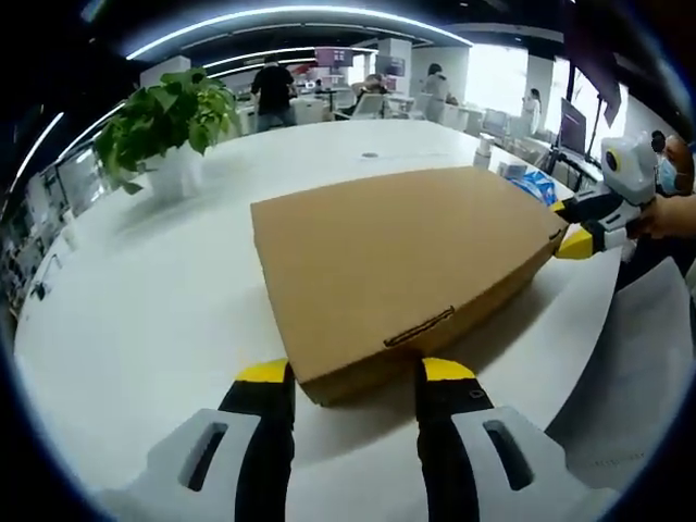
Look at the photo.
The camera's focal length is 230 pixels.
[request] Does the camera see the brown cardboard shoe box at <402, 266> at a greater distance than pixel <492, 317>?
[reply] No
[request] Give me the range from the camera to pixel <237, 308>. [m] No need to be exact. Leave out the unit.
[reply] 0.21
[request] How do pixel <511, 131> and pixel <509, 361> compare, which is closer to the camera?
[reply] pixel <509, 361>
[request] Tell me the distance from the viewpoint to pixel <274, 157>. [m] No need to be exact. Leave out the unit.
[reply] 0.55
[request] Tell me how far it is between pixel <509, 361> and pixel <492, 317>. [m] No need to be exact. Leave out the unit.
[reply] 0.05
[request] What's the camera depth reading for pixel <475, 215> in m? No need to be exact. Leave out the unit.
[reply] 0.17
